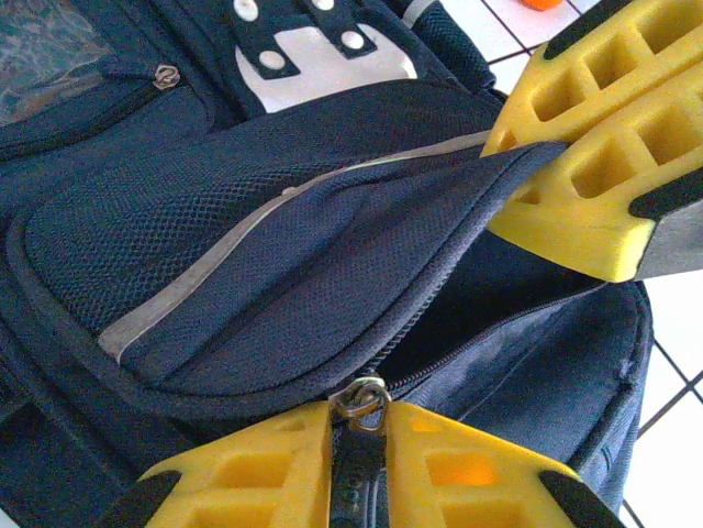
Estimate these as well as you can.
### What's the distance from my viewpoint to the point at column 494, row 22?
41.7 cm

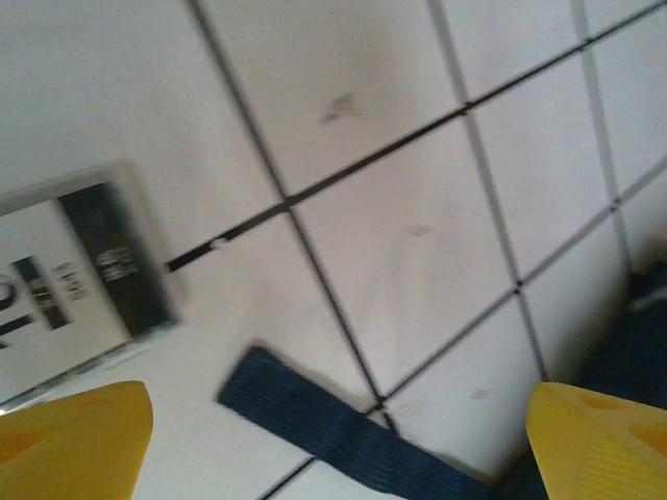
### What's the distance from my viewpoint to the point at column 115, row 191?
12.3 cm

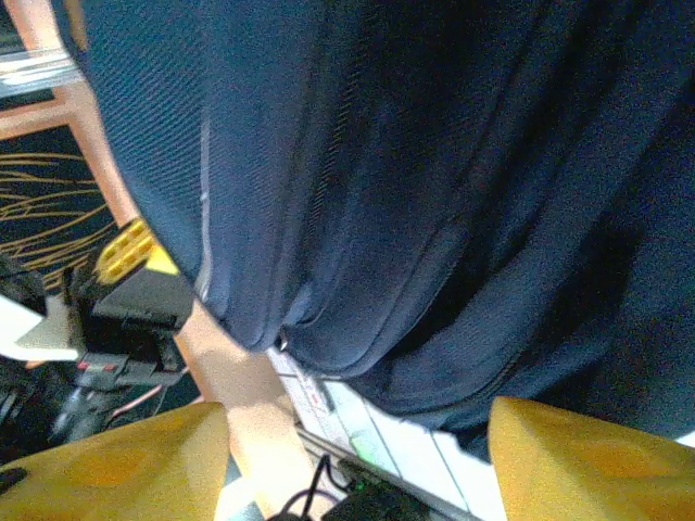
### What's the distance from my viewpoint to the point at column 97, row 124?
72.8 cm

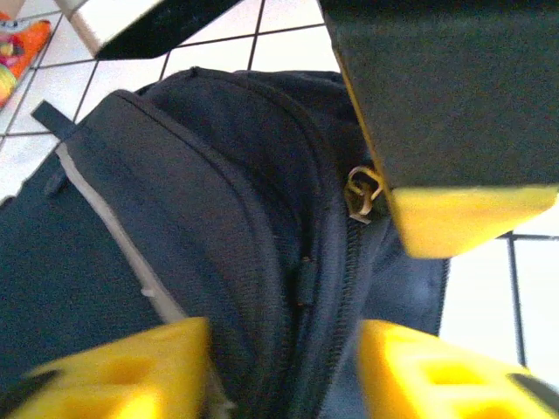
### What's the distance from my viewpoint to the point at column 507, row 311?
19.5 cm

